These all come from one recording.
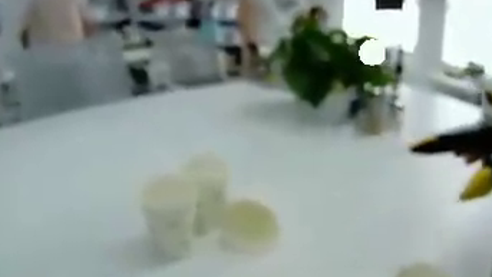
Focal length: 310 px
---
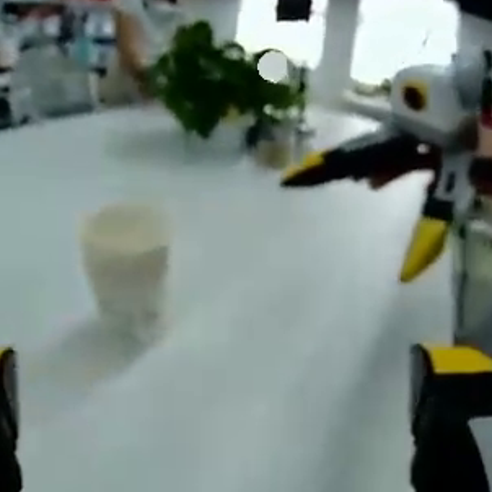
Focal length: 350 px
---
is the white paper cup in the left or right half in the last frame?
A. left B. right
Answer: A
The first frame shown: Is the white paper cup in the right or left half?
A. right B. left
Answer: B
